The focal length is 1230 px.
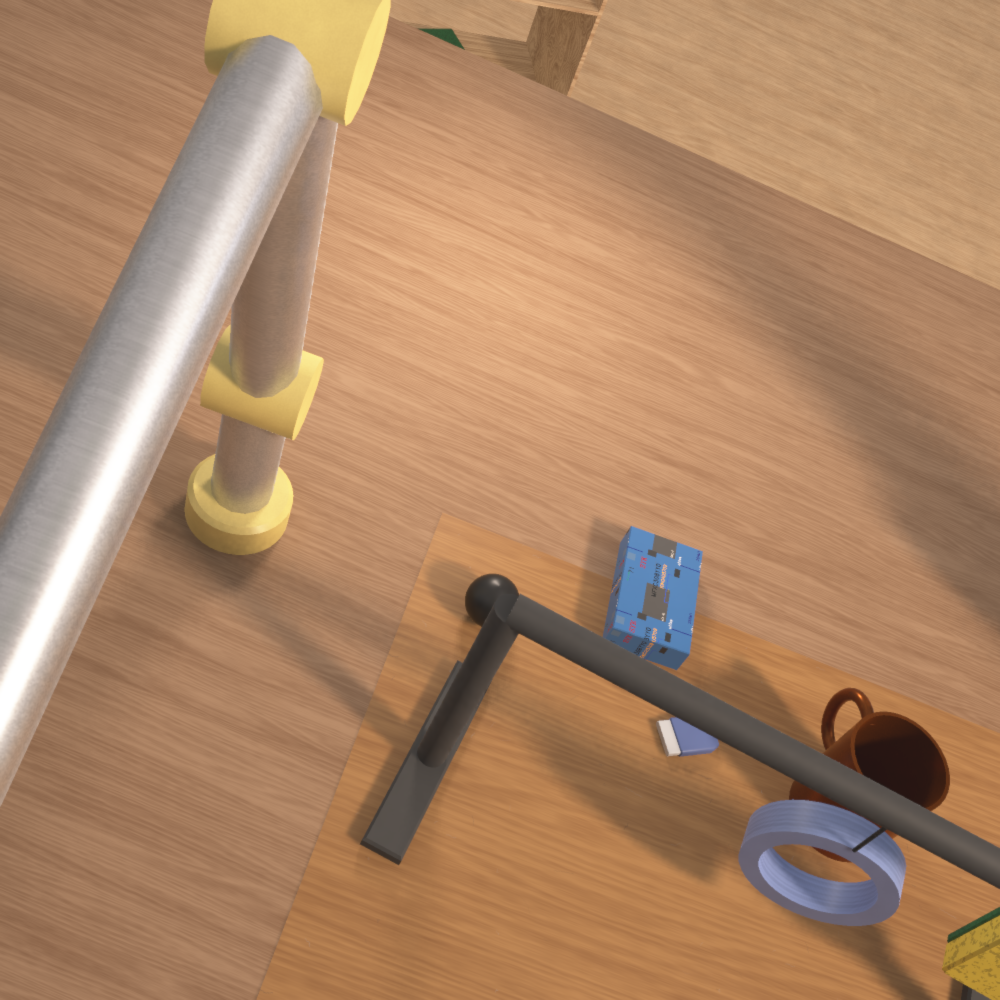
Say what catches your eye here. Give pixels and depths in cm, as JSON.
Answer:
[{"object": "plug", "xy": [684, 738], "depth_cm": 94.1}]

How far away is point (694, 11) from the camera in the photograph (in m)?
3.103

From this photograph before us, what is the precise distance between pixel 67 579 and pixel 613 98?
2.521 m

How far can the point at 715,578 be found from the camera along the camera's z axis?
3.468 feet

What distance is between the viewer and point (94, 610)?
34.50 inches

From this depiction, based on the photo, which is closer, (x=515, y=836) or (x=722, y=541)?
(x=515, y=836)

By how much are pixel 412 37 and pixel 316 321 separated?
0.482 meters

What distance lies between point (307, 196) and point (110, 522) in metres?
0.227

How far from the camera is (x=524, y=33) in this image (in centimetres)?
282.3

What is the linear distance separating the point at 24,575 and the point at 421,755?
1.463ft

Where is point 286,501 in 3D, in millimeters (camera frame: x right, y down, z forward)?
(-162, 1, 935)

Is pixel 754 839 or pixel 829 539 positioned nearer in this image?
pixel 754 839

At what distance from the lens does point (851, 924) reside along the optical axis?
811 mm

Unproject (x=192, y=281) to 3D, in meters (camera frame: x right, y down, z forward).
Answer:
(-0.124, -0.088, 0.496)

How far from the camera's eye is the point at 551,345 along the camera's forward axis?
1170 millimetres

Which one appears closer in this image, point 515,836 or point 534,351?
point 515,836

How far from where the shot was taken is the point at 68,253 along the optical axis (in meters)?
1.067

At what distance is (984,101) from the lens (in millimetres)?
3256
